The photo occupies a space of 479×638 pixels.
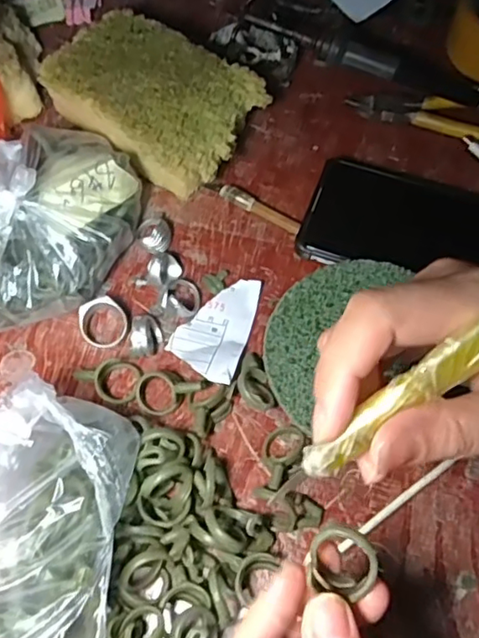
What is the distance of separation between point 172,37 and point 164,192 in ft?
0.358

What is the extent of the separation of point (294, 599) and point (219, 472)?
10.3 cm

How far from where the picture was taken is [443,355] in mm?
194

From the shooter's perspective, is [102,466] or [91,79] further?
[91,79]

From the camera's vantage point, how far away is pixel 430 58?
449 millimetres

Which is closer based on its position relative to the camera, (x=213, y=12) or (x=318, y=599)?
(x=318, y=599)

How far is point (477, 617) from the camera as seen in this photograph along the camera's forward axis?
0.282 metres

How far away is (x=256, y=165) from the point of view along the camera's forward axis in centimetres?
40.9

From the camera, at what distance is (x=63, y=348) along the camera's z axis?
35.5 centimetres

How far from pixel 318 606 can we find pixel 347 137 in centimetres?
31.4

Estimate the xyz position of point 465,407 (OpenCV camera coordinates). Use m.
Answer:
(0.076, 0.030, 0.200)

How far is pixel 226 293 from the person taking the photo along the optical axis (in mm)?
364

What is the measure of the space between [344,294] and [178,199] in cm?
13.4

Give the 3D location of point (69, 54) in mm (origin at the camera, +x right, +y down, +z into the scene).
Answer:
(-116, -182, 409)

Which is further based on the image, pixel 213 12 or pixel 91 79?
pixel 213 12

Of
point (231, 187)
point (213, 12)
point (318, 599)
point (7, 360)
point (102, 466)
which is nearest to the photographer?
point (318, 599)

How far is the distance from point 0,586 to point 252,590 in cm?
11.5

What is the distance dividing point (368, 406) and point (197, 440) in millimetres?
131

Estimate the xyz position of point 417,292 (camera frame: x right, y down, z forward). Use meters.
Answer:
(0.059, -0.009, 0.196)

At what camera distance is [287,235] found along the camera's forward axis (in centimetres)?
38.2

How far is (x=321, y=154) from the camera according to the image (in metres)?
0.412

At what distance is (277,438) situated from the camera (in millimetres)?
325

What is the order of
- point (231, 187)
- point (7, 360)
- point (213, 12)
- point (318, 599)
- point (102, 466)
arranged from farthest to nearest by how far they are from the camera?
point (213, 12) > point (231, 187) > point (7, 360) > point (102, 466) > point (318, 599)
